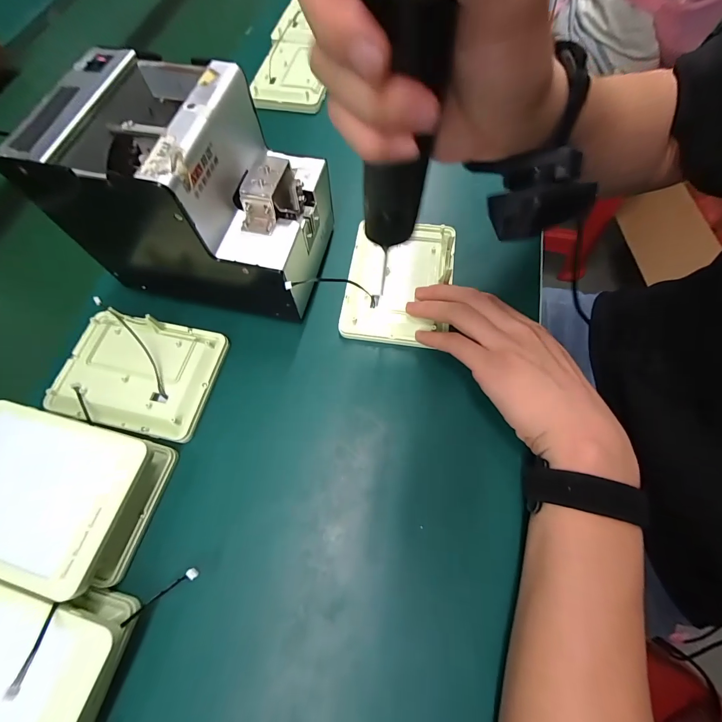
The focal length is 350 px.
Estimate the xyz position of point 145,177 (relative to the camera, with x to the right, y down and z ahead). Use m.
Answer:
(-0.128, -0.109, 0.206)

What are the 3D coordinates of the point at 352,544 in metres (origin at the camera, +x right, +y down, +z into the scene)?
(-0.006, 0.134, 0.253)

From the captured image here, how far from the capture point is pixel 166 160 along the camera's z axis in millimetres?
211

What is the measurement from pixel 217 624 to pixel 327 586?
0.077 m

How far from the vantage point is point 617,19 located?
0.671 meters

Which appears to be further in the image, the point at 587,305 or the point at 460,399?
the point at 587,305

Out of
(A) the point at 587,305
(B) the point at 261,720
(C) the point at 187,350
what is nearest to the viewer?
(B) the point at 261,720

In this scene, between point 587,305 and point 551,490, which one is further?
point 587,305

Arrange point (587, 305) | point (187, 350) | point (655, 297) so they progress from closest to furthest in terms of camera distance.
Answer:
point (187, 350) → point (655, 297) → point (587, 305)

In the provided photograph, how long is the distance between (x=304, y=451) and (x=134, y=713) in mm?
193

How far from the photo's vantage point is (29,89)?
1.791 ft

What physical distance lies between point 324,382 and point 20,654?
0.323 meters

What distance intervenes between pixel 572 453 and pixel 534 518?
0.159 ft

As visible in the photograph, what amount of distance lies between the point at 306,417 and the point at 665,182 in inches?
15.24

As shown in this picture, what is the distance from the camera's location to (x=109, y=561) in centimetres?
24.7

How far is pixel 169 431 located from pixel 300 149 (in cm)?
42.9

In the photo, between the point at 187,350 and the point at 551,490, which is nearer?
the point at 551,490

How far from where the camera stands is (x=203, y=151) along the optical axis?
8.98 inches

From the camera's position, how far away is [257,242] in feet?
0.886

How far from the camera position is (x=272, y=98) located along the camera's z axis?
45.0 centimetres

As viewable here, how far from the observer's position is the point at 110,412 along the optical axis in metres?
0.287

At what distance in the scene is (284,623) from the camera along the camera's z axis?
23.2 centimetres

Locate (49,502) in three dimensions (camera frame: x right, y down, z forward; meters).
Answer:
(-0.212, 0.096, 0.236)
